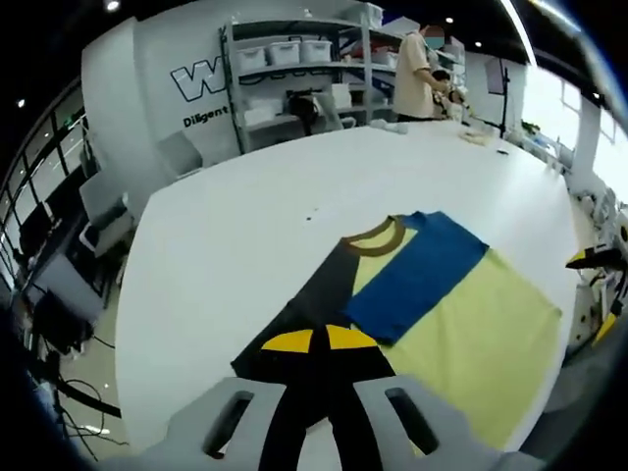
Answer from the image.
depth of the spot at (372, 238)
I need it in cm. Number only.
Answer: 36.5
How much further away from here is the spot at (181, 261) than the spot at (314, 321), in cm? Number only.
Answer: 10.9
Calculate the distance from the spot at (203, 149) to the spot at (372, 238). I need it in cm. Number only.
Answer: 239.5
How far is it from the spot at (445, 307) over to the spot at (184, 380), in cm? Number only.
Answer: 38.4
What's the z-distance of the spot at (359, 120) from the camera, in cm? Number only.
Answer: 240.0
Estimate how far from the lens the spot at (184, 380) is. I need it in cm. Number only.
Answer: 18.9
